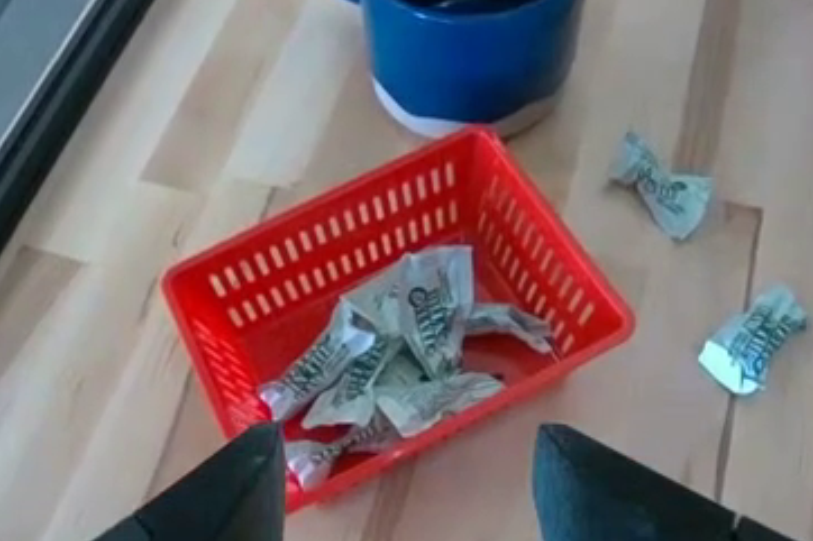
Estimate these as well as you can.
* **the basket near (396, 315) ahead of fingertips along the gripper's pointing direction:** 198 millimeters
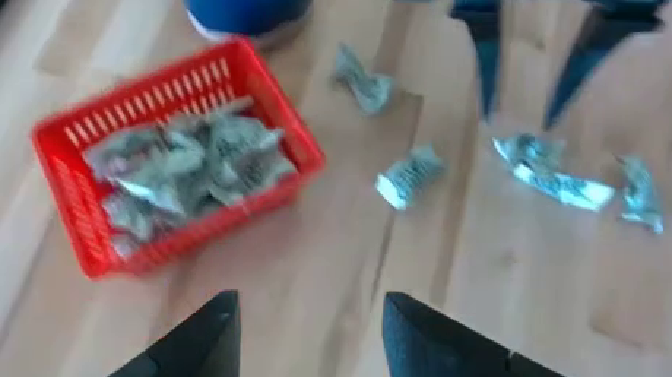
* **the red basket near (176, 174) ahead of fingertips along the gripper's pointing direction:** 186 millimeters
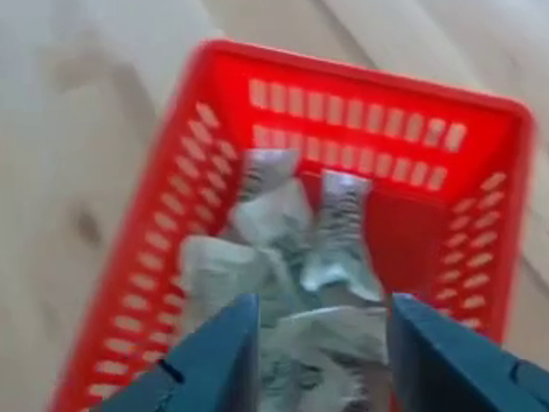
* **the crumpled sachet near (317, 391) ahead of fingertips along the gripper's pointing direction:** 46 millimeters
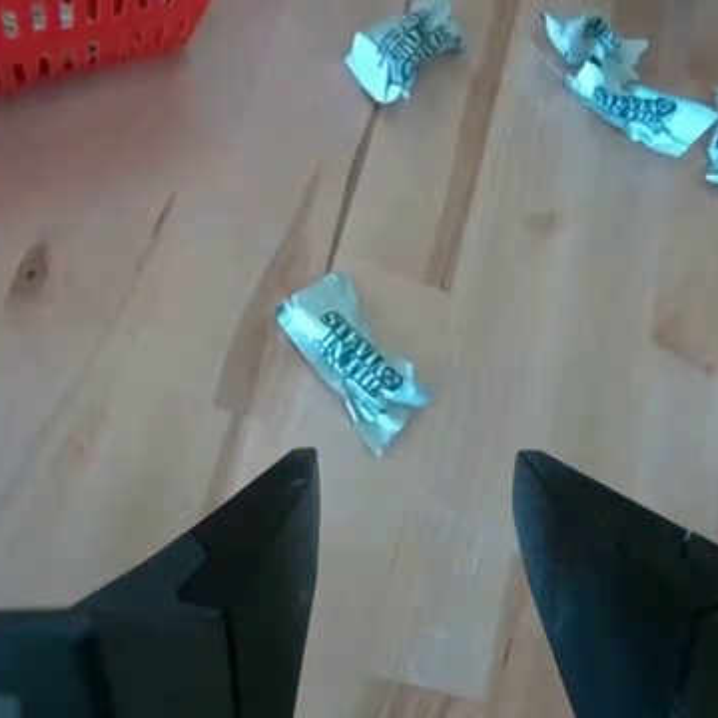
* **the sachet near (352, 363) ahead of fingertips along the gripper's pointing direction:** 93 millimeters
